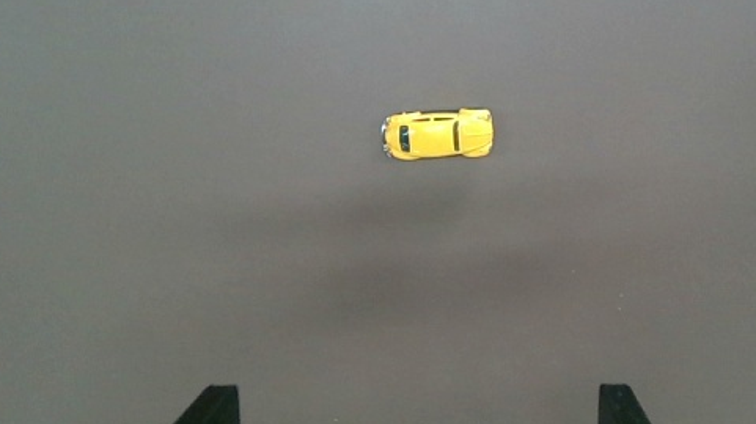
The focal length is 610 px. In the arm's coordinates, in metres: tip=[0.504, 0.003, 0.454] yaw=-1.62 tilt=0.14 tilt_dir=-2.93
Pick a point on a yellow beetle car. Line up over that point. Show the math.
Yellow beetle car: pixel (417, 134)
Where the gripper would land: (432, 128)
Gap right in the picture ≈ -0.014 m
Gap up in the picture ≈ -0.005 m
Picture right, in the arm's axes = (cos(yaw), sin(yaw)) = (cos(-1.62), sin(-1.62)) = (-0.049, -0.999)
Picture up, in the arm's axes = (-sin(yaw), cos(yaw)) = (0.999, -0.049)
Move = gap right * picture right + gap up * picture up = -0.014 * (-0.049, -0.999) + (-0.005) * (0.999, -0.049) = (-0.004, 0.014) m
Goal = tip + move = (0.504, 0.003) + (-0.004, 0.014) = (0.500, 0.017) m
Distance to move = sqrt((-0.004)^2 + 0.014^2) = 0.015 m
Already lined up (within 0.02 m)? 0.015 < 0.02, so yes
